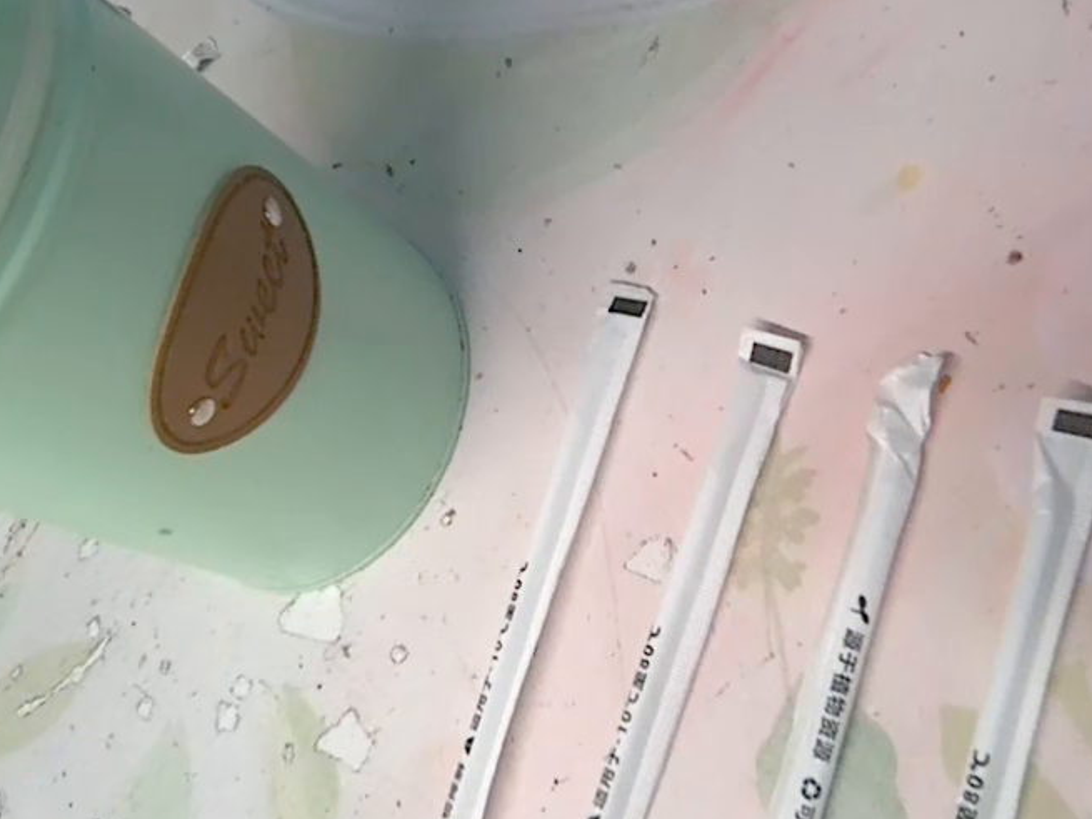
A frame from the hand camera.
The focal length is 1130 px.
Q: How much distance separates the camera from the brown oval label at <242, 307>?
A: roughly 0.234 m
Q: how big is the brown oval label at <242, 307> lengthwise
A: roughly 0.056 m
